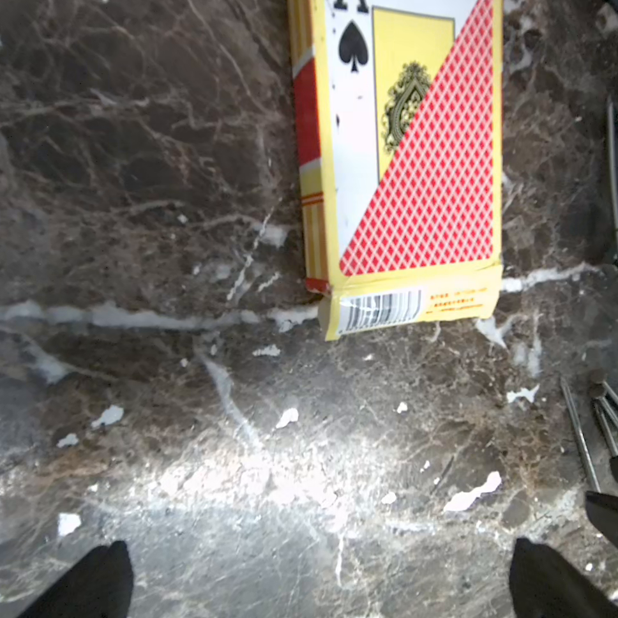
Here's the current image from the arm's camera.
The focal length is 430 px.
(1) In the direction the fingers point, how far is the yellow cardboard playing-card box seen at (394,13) ahead of the jaws?
(a) 3.2 in (b) 1.8 in (c) 1.0 in (d) 0.6 in
Solution: (a)
(2) Say whether the yellow cardboard playing-card box is left of the gripper.
(a) Yes (b) No
Solution: (b)
